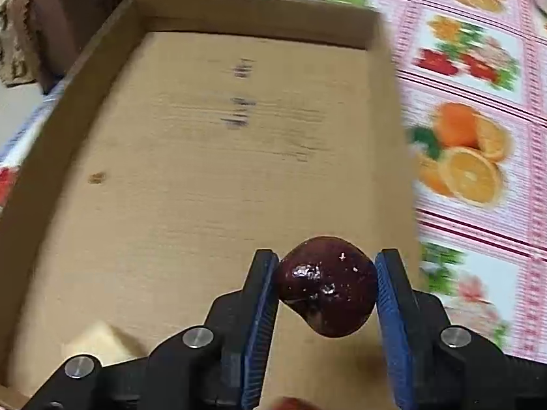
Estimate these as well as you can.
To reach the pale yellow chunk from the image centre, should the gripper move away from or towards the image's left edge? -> towards
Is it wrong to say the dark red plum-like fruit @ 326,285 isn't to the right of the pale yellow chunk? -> yes
